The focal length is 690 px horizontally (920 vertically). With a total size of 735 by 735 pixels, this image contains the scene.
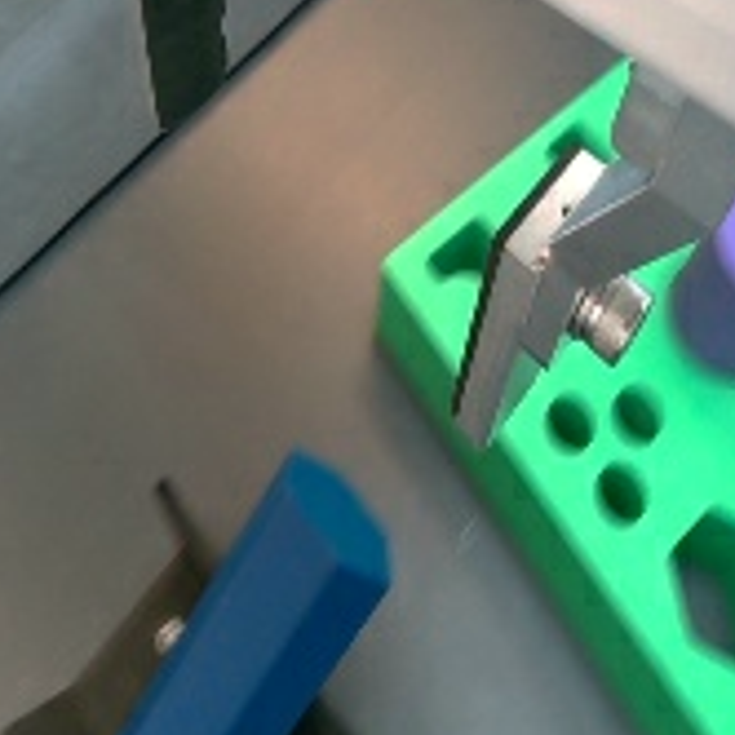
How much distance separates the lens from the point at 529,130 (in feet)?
1.501

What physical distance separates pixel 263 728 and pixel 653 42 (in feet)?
0.710

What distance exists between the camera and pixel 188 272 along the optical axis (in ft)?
1.325

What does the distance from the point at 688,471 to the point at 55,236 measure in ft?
1.160

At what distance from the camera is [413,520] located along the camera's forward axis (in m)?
0.362

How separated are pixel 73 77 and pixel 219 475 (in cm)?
20.3

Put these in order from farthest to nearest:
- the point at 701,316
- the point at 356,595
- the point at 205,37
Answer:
the point at 701,316, the point at 356,595, the point at 205,37

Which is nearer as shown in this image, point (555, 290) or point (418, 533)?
point (555, 290)

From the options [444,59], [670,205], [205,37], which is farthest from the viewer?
[444,59]

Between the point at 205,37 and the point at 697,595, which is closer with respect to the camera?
the point at 205,37

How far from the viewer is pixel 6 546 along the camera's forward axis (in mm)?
339

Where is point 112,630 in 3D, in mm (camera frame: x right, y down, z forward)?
(-126, 98, 330)

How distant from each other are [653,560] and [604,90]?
203 mm

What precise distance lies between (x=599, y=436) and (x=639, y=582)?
5.1cm

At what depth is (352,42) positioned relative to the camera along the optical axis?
476 millimetres

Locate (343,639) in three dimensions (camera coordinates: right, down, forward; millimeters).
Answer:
(-9, 70, 237)

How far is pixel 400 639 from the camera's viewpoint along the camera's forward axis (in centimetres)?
34.0

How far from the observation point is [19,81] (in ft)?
1.249

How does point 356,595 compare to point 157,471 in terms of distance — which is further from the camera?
point 157,471

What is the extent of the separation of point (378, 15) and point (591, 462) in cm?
28.6

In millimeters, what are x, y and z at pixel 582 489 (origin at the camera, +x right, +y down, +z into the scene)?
(95, 41, 321)

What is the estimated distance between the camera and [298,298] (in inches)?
15.85

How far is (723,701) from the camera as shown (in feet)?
0.963
